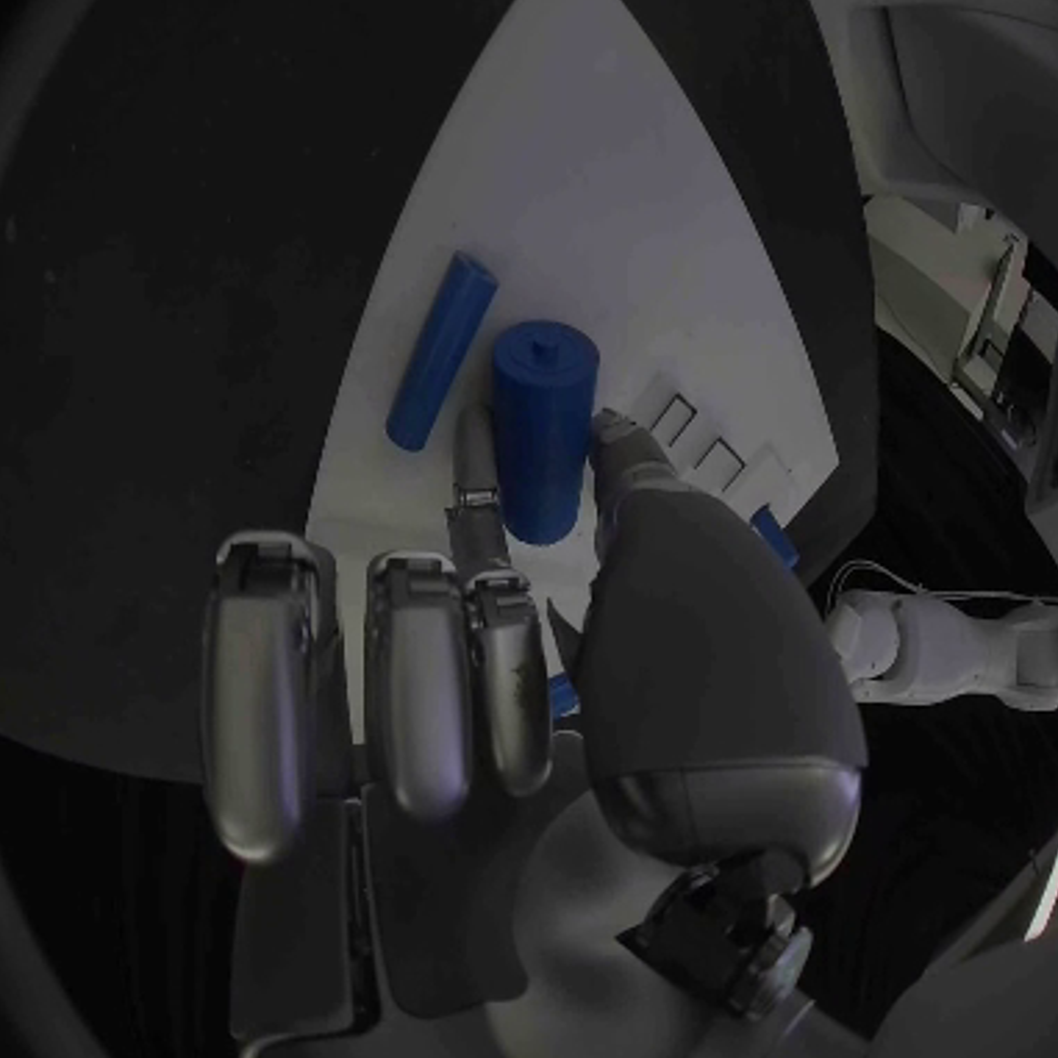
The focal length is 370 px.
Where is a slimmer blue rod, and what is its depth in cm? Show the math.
Pixel: (437, 354)
Endpoints: (397, 444), (479, 261)
Size in the image = sqrt((479 - 397)^2 + (444 - 261)^2) = 201 px
Physical size: about 5.2 cm
Distance from the camera = focal length * physical size / size in the image = 370 * 5.2 / 201 = 9.6 cm
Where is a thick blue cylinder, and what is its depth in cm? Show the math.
Pixel: (540, 426)
Endpoints: (494, 430), (591, 435)
Size in the image = sqrt((591 - 494)^2 + (435 - 430)^2) = 97 px
Physical size: about 3.1 cm
Distance from the camera = focal length * physical size / size in the image = 370 * 3.1 / 97 = 11.8 cm
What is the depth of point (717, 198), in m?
0.11
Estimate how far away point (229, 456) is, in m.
0.10
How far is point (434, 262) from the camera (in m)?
0.10
